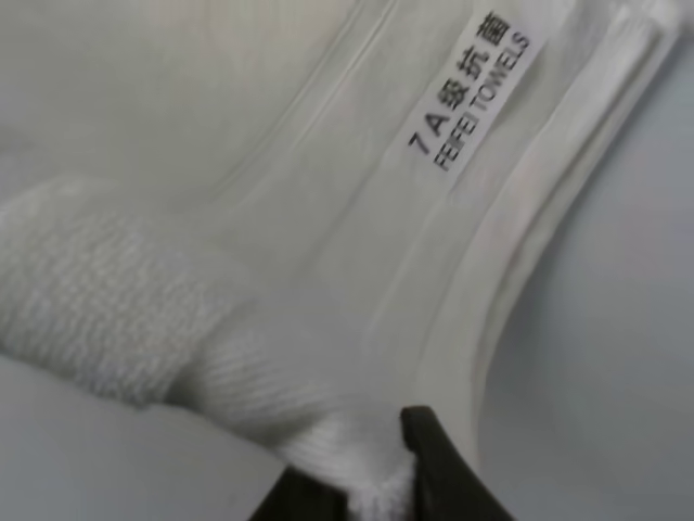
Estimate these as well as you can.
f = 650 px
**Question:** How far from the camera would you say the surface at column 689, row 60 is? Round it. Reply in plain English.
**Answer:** The surface at column 689, row 60 lies at roughly 26 centimetres from the camera.

